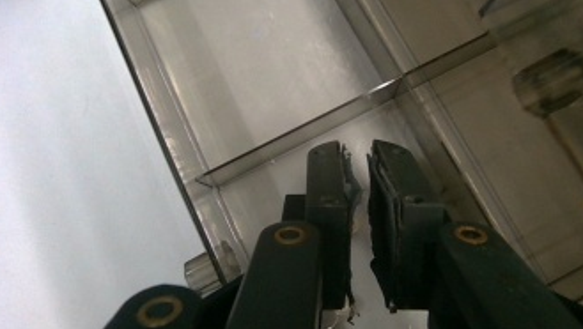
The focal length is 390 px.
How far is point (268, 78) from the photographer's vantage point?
0.129 metres

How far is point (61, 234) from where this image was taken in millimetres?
127

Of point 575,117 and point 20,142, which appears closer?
point 575,117

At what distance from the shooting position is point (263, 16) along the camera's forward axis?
0.133 metres

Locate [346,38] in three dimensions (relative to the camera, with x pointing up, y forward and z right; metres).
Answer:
(0.043, 0.129, 0.019)

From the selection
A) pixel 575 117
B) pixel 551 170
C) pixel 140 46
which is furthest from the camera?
pixel 140 46

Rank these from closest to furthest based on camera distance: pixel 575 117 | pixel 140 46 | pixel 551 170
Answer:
pixel 575 117 < pixel 551 170 < pixel 140 46

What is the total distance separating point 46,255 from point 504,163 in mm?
146

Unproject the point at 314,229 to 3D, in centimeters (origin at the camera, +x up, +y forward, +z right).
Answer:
(-1.2, 7.0, 0.4)

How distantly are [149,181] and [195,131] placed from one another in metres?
0.021

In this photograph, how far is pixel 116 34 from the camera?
4.14 inches

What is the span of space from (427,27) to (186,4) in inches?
3.32

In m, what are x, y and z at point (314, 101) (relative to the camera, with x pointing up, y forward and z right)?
(0.021, 0.127, 0.008)

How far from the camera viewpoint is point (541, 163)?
116 millimetres

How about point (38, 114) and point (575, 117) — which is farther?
point (38, 114)

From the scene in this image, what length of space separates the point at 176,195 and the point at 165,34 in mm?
56

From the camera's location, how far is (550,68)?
0.219 feet

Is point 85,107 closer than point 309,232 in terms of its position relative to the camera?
No

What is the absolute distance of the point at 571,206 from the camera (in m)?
0.112

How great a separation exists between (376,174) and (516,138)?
6.3 centimetres

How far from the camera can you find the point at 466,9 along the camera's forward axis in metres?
0.127

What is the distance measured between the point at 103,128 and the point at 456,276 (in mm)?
118

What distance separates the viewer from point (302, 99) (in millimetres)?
127
